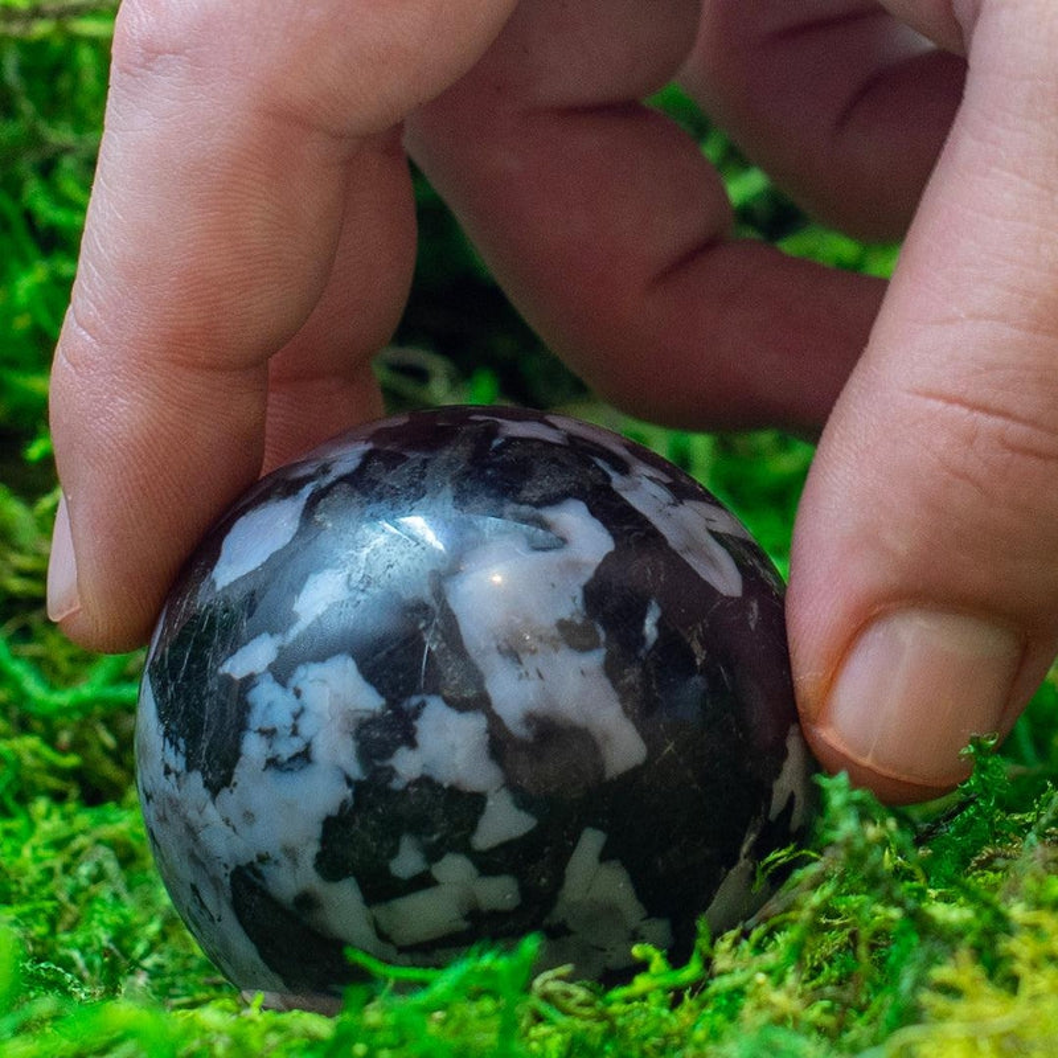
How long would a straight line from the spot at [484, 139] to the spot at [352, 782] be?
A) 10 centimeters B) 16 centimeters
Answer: A
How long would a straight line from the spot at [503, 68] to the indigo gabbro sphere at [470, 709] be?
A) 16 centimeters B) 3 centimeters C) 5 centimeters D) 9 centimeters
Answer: D
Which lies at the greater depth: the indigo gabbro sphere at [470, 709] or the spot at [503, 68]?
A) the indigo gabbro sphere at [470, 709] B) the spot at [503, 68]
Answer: B
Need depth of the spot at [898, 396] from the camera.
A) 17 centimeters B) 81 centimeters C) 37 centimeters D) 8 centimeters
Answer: A
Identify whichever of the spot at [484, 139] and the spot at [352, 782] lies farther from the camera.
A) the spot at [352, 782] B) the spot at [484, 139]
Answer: B
